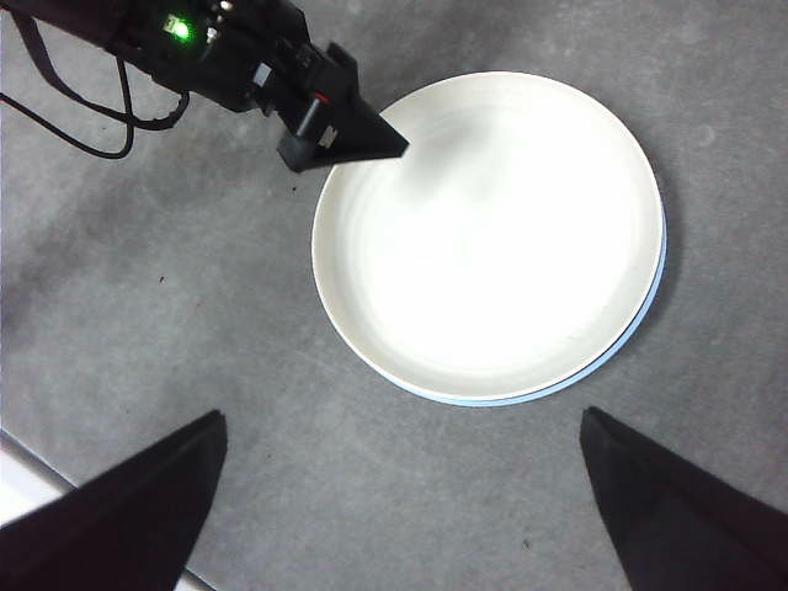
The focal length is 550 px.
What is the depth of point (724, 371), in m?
0.292
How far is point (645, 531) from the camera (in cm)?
9.6
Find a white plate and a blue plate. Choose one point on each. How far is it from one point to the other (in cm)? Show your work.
White plate: at (486, 234), depth ≈ 35.5 cm
Blue plate: at (640, 312), depth ≈ 29.3 cm
Offset in the image plane ≈ 8.6 cm
Depth offset = 35.5 - 29.3 = 6.2 cm
Total distance = √(offset in the image plane² + depth offset²) = √(8.6² + 6.2²) = 10.6 cm
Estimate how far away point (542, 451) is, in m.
0.304
